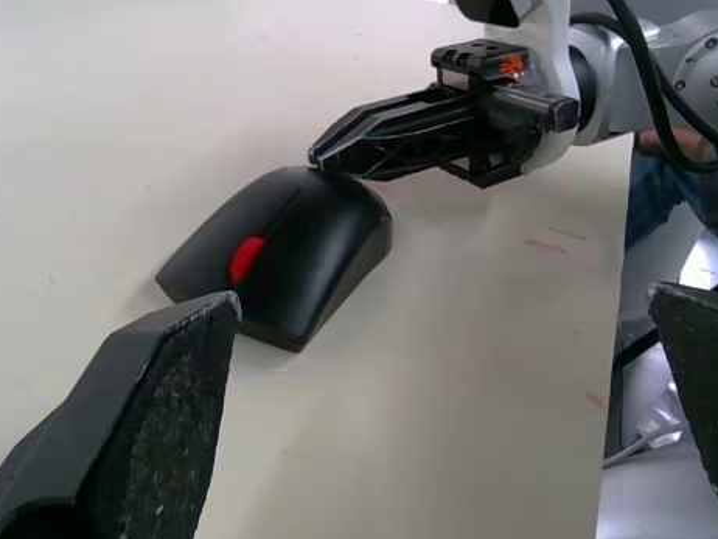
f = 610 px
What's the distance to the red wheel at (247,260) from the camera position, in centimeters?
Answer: The red wheel at (247,260) sits about 20.9 cm away.
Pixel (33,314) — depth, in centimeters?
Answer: 20.2 cm from the camera.
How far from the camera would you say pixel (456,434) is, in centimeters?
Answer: It's 18.8 cm away.
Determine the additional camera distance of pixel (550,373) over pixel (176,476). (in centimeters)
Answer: Roughly 14.2 cm farther from the camera.
